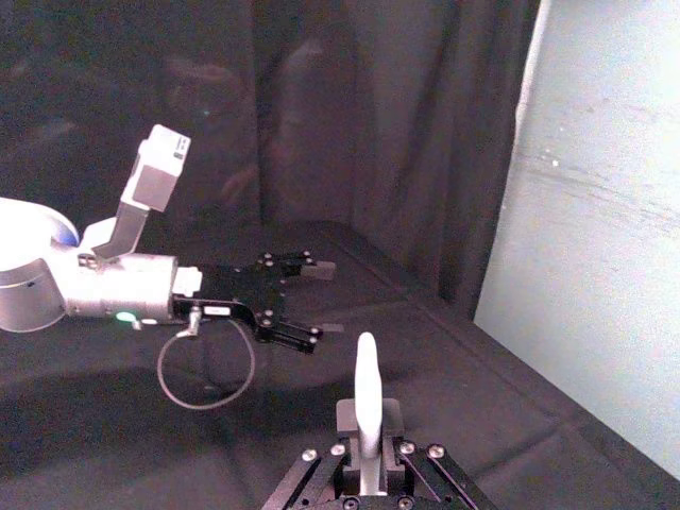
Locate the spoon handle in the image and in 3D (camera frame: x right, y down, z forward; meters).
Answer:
[366,394], at (0.009, 0.048, 0.145)

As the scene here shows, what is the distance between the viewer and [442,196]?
89.4cm

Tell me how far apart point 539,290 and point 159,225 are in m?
0.755

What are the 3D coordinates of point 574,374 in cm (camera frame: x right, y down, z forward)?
(44.6, 22.6, 78.9)

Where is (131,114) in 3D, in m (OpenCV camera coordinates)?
(-0.348, -0.237, 0.695)

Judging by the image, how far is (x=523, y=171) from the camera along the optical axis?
0.836 m

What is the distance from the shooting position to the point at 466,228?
0.896m

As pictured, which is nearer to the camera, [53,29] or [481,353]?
[481,353]

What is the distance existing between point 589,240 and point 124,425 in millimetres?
750

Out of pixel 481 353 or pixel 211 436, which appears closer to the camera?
pixel 211 436

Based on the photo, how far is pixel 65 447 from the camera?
0.359 meters

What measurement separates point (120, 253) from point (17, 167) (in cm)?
52.6

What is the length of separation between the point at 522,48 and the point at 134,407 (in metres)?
0.829

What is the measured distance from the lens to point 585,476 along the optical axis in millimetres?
373

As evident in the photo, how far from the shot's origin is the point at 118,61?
0.656m

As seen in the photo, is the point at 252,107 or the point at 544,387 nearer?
the point at 544,387

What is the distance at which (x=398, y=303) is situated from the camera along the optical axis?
24.48 inches

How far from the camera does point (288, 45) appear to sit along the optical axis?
72.7 cm
